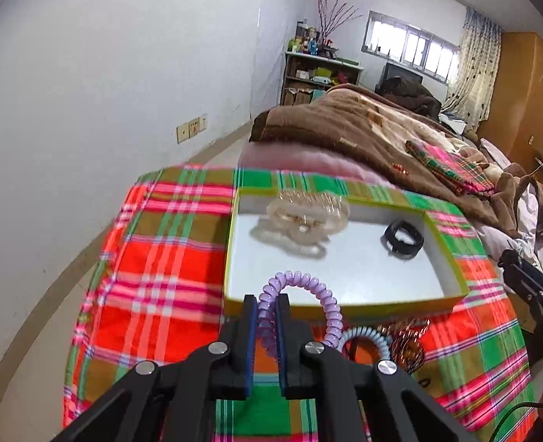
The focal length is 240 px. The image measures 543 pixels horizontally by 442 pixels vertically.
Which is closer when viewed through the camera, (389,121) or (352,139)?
(352,139)

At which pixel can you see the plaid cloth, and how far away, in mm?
(160, 268), 213 mm

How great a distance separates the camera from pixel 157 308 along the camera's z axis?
180 mm

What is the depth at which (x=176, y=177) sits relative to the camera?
332 millimetres

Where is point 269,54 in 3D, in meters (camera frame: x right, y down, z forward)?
(-0.006, -1.351, 1.581)

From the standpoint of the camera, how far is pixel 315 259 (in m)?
0.251

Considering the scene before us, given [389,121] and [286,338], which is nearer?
[286,338]

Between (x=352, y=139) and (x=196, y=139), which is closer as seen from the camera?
(x=352, y=139)

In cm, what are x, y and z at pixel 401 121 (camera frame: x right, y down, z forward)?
(61.8, -48.1, 93.8)

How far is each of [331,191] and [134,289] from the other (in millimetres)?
296

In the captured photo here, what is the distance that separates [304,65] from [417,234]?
231.9 cm

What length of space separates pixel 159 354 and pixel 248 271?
0.385 feet

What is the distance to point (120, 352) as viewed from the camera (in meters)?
0.144

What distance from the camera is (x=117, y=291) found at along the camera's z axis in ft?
0.604

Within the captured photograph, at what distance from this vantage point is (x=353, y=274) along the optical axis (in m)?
0.241

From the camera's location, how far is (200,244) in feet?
0.806

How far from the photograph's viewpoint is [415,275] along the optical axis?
0.818 feet

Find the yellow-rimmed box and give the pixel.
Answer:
(345, 306)

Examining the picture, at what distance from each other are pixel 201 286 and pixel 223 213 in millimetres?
107
